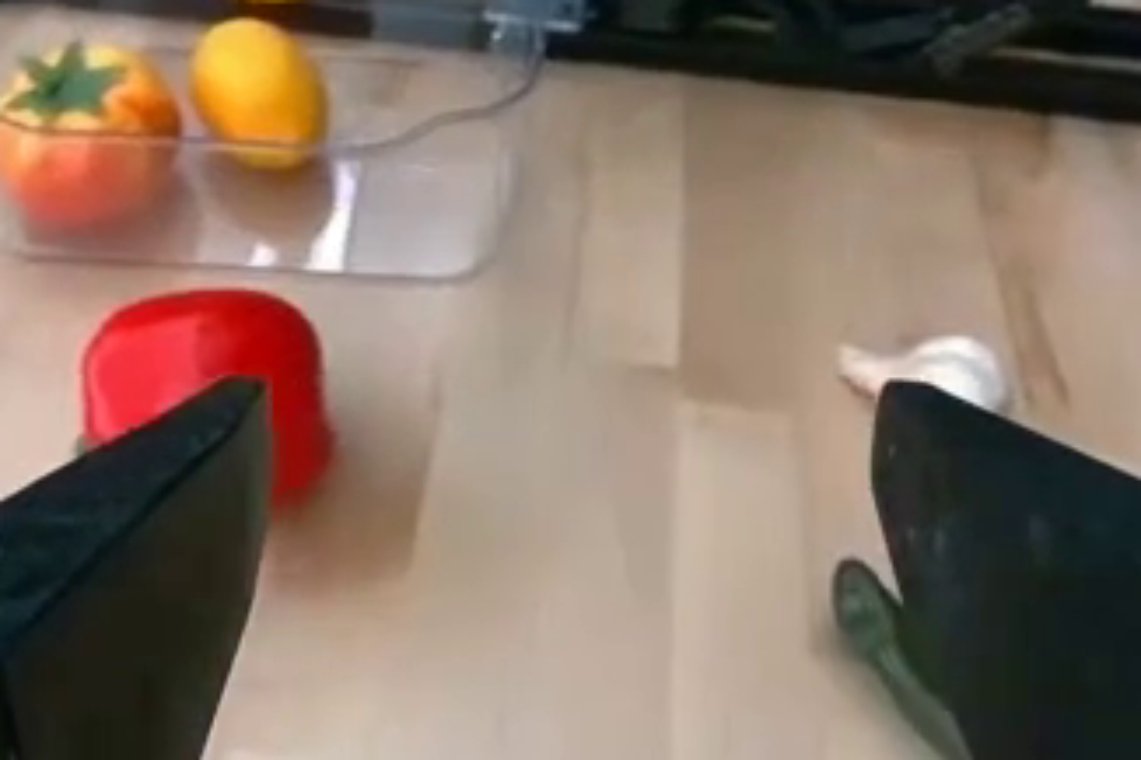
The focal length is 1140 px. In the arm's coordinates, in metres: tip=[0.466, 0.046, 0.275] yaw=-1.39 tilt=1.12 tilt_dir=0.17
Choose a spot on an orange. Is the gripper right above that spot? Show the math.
Orange: at (257, 92)
Going straight down, the gripper lands: below the picture
Error right in the picture ≈ -0.102 m
Error up in the picture ≈ 0.326 m
Picture right, in the arm's axes = (cos(yaw), sin(yaw)) = (cos(-1.39), sin(-1.39)) = (0.180, -0.984)
Picture up, in the arm's axes = (-sin(yaw), cos(yaw)) = (0.984, 0.180)
Move = error right × picture right + error up × picture up = -0.102 × (0.180, -0.984) + 0.326 × (0.984, 0.180) = (0.302, 0.159) m
New position = tip + move = (0.466, 0.046) + (0.302, 0.159) = (0.768, 0.205) m
Length of the move = √(0.302² + 0.159²) = 0.341 m
Lined up (within 0.02 m)? 0.341 ≥ 0.02, so no
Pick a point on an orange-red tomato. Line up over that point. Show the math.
Orange-red tomato: at (82, 134)
Going straight down, the gripper lands: below the picture
Error right in the picture ≈ -0.160 m
Error up in the picture ≈ 0.271 m
Picture right, in the arm's axes = (cos(yaw), sin(yaw)) = (cos(-1.39), sin(-1.39)) = (0.180, -0.984)
Picture up, in the arm's axes = (-sin(yaw), cos(yaw)) = (0.984, 0.180)
Move = error right × picture right + error up × picture up = -0.160 × (0.180, -0.984) + 0.271 × (0.984, 0.180) = (0.238, 0.206) m
New position = tip + move = (0.466, 0.046) + (0.238, 0.206) = (0.704, 0.252) m
Length of the move = √(0.238² + 0.206²) = 0.315 m
Already lined up (within 0.02 m)? 0.315 ≥ 0.02, so no
